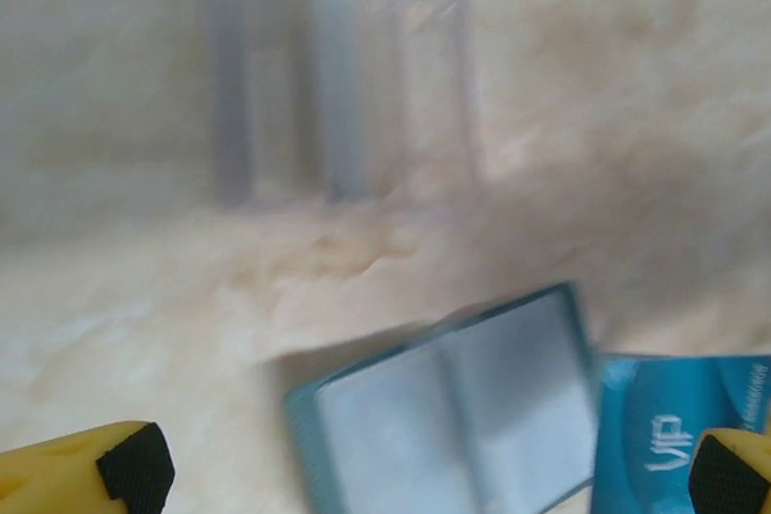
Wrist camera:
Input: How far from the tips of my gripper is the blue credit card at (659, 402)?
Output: 99mm.
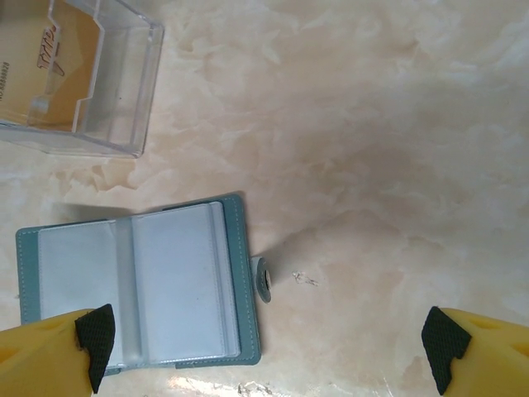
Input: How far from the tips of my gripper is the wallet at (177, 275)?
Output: 132mm.
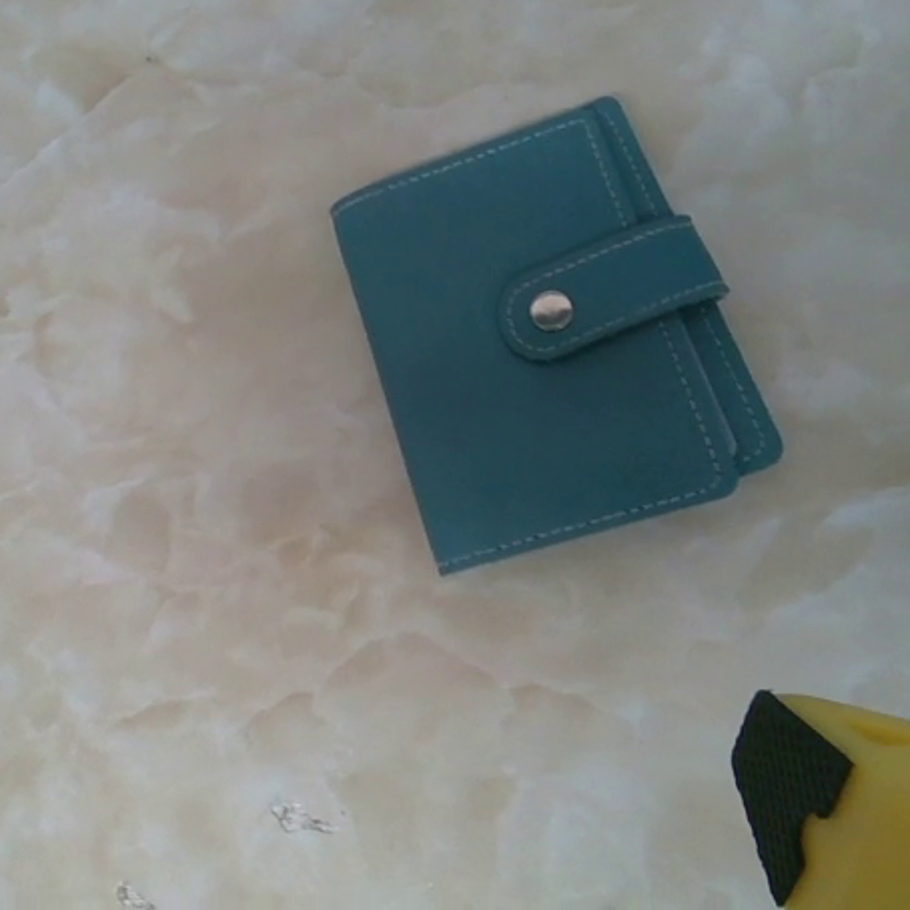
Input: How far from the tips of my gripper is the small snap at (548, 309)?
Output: 123mm.
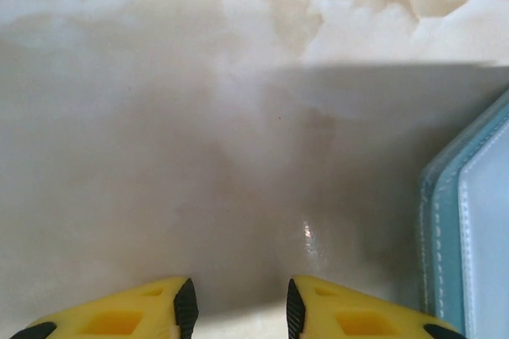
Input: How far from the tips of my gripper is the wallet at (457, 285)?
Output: 53mm.
